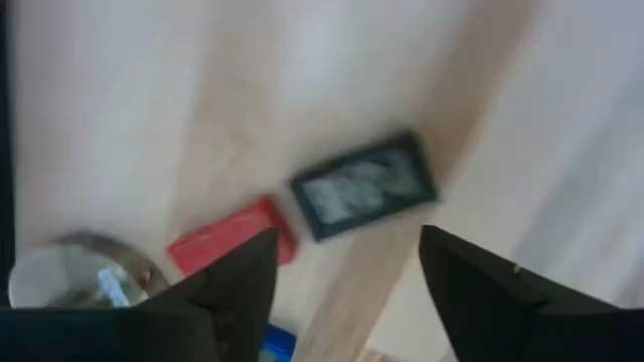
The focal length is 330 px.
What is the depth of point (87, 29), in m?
0.157
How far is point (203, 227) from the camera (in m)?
0.184
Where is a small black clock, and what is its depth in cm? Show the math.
Pixel: (374, 181)
Edges: (302, 208), (426, 163)
Size in the image = √((426 - 302)² + (208 - 163)²) = 132 px
Physical size ≈ 6.2 cm
Distance from the camera = focal length · physical size / size in the image = 330 · 6.2 / 132 = 15.5 cm
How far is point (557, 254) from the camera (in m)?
0.162
